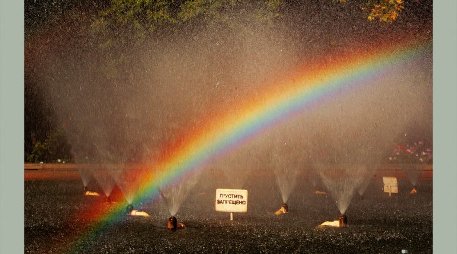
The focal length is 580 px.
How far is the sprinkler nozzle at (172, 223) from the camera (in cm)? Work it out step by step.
Edges: (172, 216), (172, 230)
Physical size ≈ 28.5 cm
Size in pixels = 230 - 216 = 14 px
Distance = focal length × physical size / size in pixels = 580 × 28.5 / 14 = 1180.7 cm
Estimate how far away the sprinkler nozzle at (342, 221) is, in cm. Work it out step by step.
Edges: (342, 214), (342, 227)
Physical size ≈ 26.6 cm
Size in pixels = 227 - 214 = 13 px
Distance = focal length × physical size / size in pixels = 580 × 26.6 / 13 = 1186.8 cm
